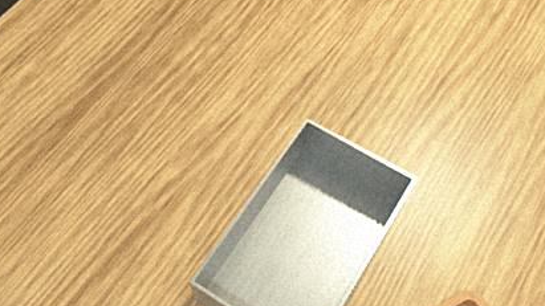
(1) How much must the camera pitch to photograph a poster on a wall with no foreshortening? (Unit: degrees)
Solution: about 61 deg
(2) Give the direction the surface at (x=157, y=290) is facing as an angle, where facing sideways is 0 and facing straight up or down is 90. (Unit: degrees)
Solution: about 90 deg
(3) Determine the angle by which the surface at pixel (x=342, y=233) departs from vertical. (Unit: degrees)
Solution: about 90 deg
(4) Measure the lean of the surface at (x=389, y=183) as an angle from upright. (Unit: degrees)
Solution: about 0 deg
